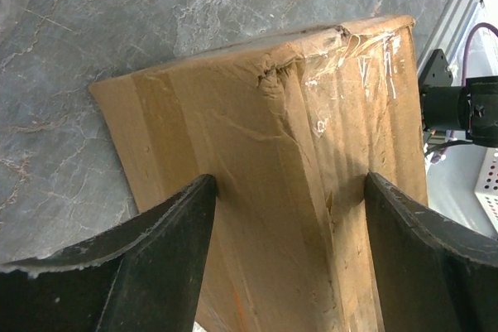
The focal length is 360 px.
Q: gap between jaw tips and the box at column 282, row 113? In cm, please.
A: Approx. 5.0 cm
